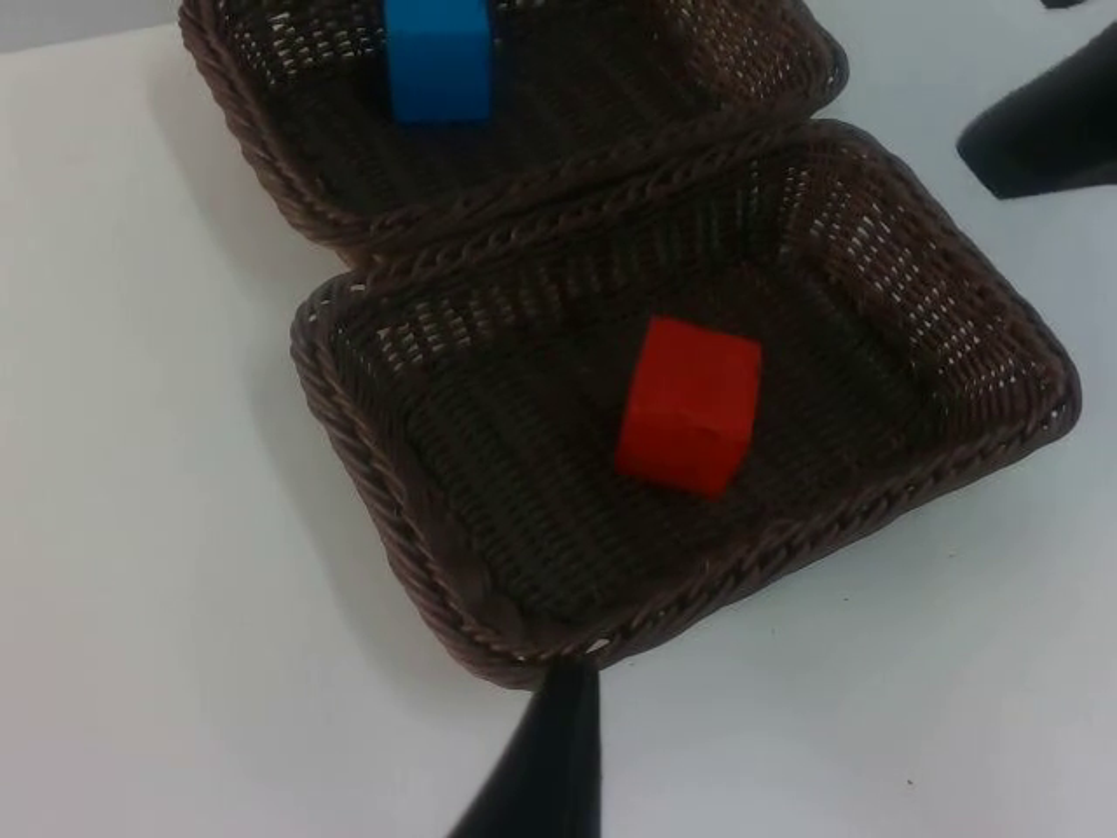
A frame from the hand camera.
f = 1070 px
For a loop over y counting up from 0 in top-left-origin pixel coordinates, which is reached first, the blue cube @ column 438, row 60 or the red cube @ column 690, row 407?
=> the blue cube
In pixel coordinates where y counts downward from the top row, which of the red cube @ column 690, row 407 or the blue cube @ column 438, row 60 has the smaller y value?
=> the blue cube
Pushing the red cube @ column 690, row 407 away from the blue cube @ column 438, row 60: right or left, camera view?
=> right
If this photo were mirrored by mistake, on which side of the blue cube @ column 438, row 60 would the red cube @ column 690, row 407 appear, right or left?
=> left
